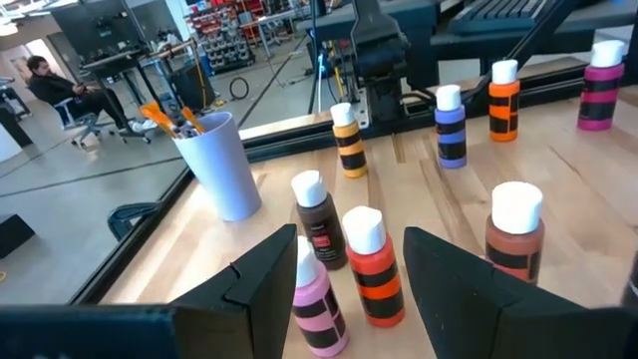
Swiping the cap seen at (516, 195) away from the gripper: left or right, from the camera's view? right
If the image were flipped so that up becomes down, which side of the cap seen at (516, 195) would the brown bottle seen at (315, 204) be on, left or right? left
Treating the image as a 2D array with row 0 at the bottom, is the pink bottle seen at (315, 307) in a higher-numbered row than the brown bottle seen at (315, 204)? no
